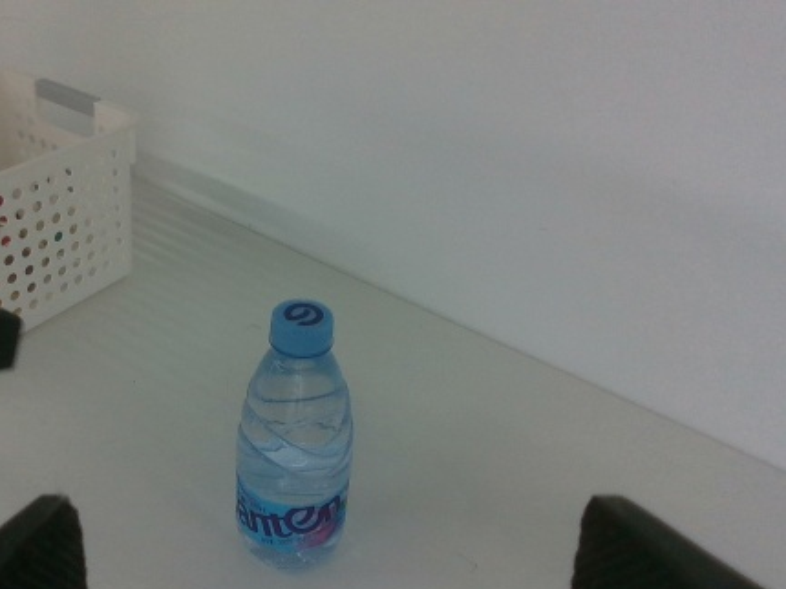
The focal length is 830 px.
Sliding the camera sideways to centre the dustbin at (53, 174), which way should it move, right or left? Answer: Left.
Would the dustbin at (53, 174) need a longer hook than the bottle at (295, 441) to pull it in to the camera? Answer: Yes.
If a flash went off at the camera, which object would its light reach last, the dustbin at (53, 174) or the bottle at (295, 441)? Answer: The dustbin.
